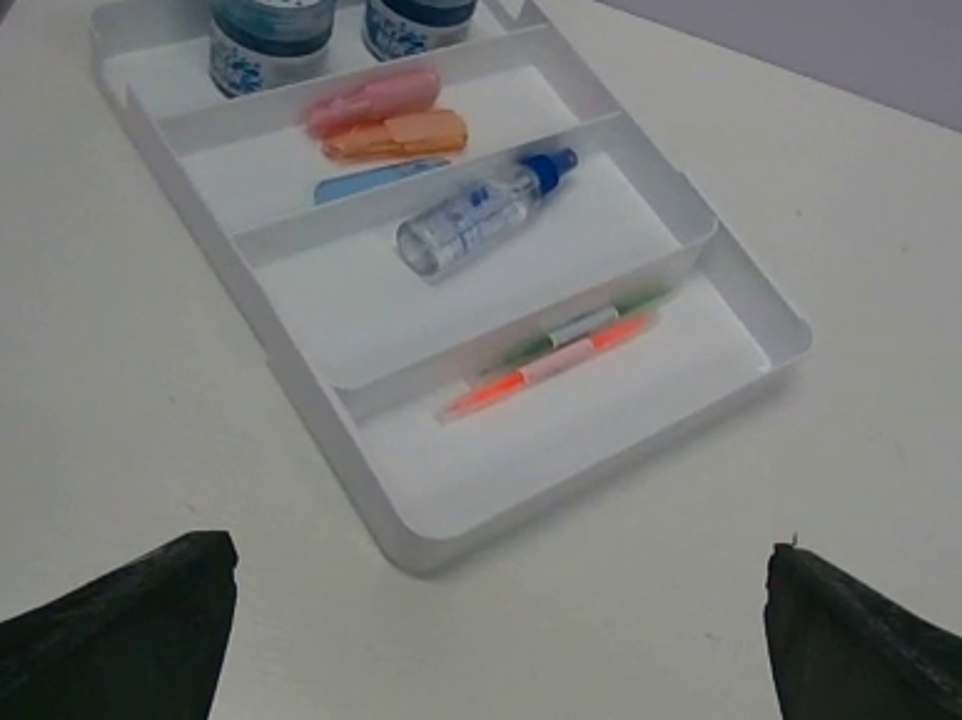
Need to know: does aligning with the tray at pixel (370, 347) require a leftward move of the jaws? Yes.
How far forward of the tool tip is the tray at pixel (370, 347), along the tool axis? 274 mm ahead.
